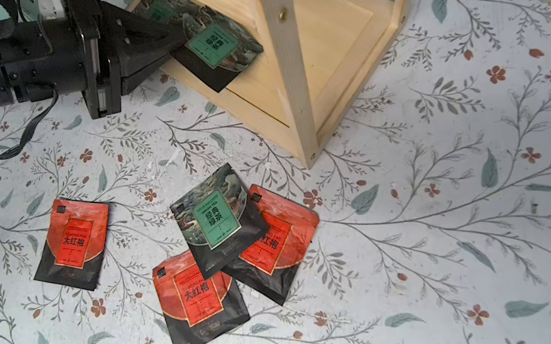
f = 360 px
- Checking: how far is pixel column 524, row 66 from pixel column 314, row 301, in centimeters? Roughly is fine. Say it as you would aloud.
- Twenty-nine centimetres
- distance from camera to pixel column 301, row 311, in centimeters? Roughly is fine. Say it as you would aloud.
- Thirty-three centimetres
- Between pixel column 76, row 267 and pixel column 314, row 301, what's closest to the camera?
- Pixel column 314, row 301
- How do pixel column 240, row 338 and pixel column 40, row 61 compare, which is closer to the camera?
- Pixel column 40, row 61
